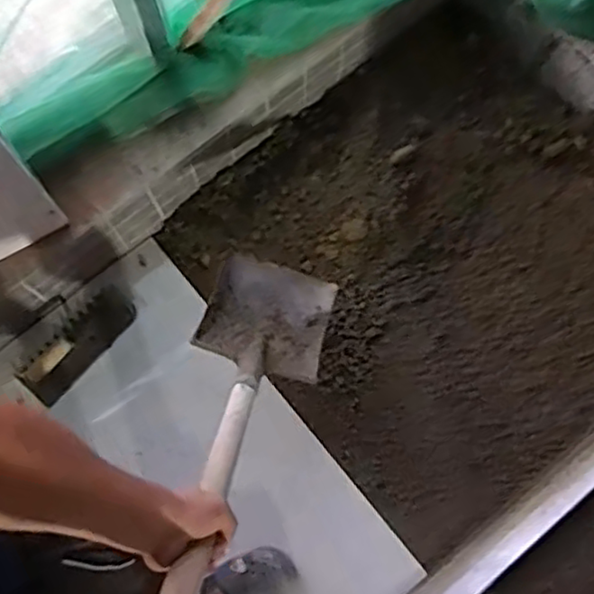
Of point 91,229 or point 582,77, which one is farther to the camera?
point 582,77

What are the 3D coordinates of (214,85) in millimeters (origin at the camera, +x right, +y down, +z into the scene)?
(-162, -413, 1361)

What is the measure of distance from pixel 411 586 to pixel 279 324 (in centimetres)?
58.1

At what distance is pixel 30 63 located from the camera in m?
1.166

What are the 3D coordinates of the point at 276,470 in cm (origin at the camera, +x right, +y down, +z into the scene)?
(-4.3, 36.1, 140.0)

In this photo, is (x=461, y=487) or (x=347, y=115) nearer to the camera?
(x=461, y=487)

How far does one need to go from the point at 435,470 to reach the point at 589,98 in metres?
0.854

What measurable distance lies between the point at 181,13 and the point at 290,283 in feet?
1.849

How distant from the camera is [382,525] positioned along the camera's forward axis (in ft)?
4.469

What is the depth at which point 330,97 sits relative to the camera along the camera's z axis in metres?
1.569

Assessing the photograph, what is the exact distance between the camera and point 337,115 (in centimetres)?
154.6

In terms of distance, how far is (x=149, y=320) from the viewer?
9.091ft

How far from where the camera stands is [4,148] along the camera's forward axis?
3.426 feet

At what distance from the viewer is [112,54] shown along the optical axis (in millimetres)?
1250

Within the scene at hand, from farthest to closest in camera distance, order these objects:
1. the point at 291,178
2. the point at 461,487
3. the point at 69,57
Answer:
the point at 291,178, the point at 461,487, the point at 69,57

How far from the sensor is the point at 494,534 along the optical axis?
1.319 metres

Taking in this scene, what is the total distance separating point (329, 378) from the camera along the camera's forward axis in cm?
142.4

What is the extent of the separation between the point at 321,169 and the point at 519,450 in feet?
2.371

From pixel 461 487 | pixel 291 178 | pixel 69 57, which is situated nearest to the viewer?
pixel 69 57

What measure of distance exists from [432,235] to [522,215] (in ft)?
0.689

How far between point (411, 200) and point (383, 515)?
665 millimetres

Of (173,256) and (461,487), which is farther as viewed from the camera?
(173,256)

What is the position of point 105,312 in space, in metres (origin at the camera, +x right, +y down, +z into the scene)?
(-0.399, 0.032, 1.417)
